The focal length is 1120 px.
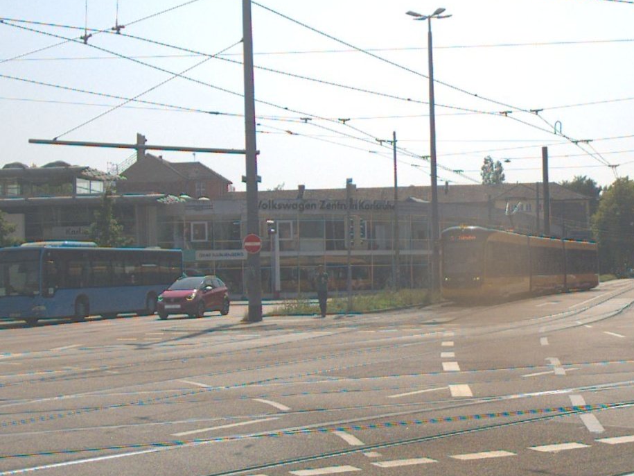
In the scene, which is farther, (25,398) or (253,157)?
(253,157)

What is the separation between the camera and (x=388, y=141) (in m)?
37.0

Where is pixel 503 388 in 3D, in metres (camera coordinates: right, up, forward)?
(2.34, -1.80, 13.97)

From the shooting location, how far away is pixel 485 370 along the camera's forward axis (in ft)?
55.2

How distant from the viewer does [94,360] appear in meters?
21.5

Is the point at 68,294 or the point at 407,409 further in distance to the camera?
the point at 68,294

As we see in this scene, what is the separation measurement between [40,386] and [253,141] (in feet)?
70.4

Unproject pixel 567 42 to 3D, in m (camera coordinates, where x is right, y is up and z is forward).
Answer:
(5.24, 3.88, 23.18)

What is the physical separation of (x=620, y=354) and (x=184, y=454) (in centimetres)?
1149

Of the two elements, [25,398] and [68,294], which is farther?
[68,294]

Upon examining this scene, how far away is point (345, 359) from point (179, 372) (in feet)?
9.99

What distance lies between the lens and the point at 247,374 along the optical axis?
56.6 feet

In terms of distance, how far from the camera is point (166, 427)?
36.6 ft

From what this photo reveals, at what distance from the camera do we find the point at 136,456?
936cm

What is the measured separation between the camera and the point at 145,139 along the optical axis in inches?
1517

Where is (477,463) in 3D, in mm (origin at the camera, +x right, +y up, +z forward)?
(1226, -1644, 8503)

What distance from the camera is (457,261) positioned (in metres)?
51.7

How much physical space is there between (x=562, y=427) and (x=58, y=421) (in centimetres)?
529

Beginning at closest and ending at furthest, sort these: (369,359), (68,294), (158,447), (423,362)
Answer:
(158,447) → (423,362) → (369,359) → (68,294)

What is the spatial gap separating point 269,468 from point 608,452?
2.69 metres

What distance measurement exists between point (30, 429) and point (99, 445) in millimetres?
1446

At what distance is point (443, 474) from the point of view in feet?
26.5

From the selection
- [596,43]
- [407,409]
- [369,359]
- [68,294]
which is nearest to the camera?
[407,409]
